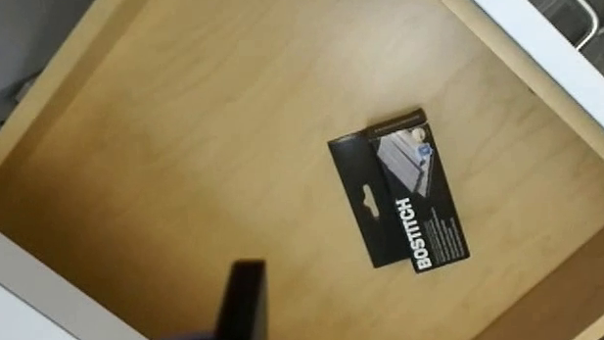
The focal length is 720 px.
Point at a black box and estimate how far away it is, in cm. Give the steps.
Position in the image: (395, 190)
Edge pixels: (375, 125), (427, 270)
Span in pixels = sqrt((427 - 375)**2 + (270 - 125)**2) = 154 px
Physical span ~ 11.5 cm
Depth = focal length * physical span / span in pixels = 720 * 11.5 / 154 = 53.8 cm
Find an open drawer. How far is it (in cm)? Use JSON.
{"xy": [240, 86], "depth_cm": 50.3}
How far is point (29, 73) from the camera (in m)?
0.589
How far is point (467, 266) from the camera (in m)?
0.556
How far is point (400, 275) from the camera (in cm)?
56.2
